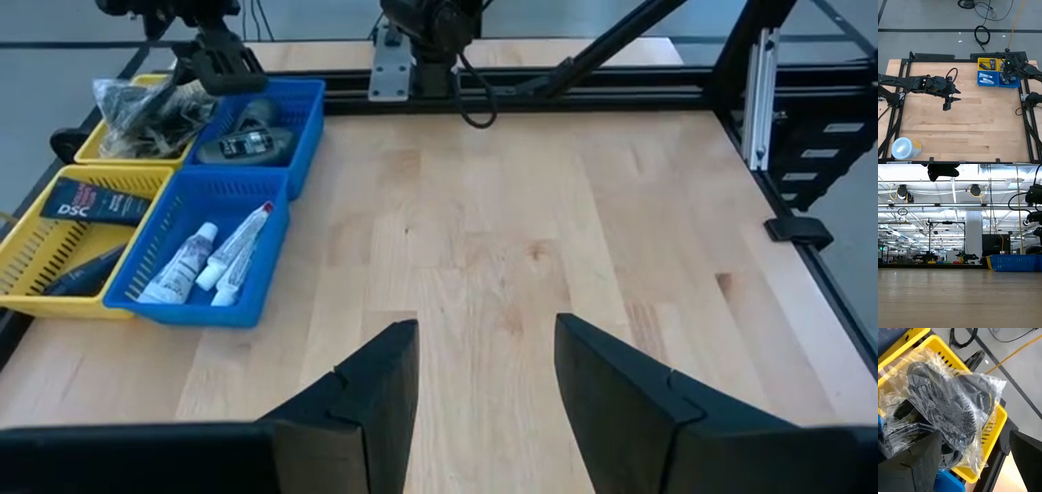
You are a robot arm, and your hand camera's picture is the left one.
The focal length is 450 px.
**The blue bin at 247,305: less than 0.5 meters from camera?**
yes

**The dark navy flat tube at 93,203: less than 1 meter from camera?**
yes

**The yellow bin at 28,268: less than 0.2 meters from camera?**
no

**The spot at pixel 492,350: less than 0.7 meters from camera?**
yes

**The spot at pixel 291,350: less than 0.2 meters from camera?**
no

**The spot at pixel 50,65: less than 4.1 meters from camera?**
yes

